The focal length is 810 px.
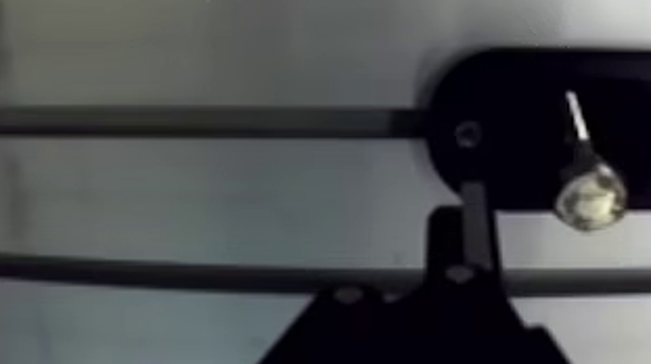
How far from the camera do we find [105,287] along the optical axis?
25.6cm

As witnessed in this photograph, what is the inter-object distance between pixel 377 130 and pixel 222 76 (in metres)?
0.047

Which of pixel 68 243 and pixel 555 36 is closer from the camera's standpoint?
pixel 555 36

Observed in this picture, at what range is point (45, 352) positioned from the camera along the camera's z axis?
0.268m

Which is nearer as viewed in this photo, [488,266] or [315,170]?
[488,266]

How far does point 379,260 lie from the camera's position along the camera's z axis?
0.788 ft

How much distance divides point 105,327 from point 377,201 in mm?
103

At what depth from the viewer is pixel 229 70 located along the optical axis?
0.746 feet

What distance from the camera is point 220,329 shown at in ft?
0.837

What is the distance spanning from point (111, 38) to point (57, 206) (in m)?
0.058

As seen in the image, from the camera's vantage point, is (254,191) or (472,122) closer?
(472,122)

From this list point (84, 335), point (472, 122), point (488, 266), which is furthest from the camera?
point (84, 335)

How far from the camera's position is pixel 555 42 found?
21.3cm

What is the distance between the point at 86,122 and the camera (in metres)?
0.244

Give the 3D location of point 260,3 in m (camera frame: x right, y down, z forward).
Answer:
(-0.019, -0.049, 0.220)

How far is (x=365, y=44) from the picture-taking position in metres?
0.220

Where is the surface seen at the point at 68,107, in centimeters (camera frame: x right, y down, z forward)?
(-8.1, -2.2, 24.2)

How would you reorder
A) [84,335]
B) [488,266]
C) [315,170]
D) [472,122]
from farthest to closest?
[84,335], [315,170], [472,122], [488,266]

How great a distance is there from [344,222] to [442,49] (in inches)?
2.32

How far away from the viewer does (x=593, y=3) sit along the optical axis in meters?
0.208

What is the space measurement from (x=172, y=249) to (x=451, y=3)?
11.3cm

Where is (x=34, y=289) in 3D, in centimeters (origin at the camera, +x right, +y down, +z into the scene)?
(-10.0, 3.7, 26.0)

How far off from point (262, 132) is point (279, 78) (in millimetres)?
18
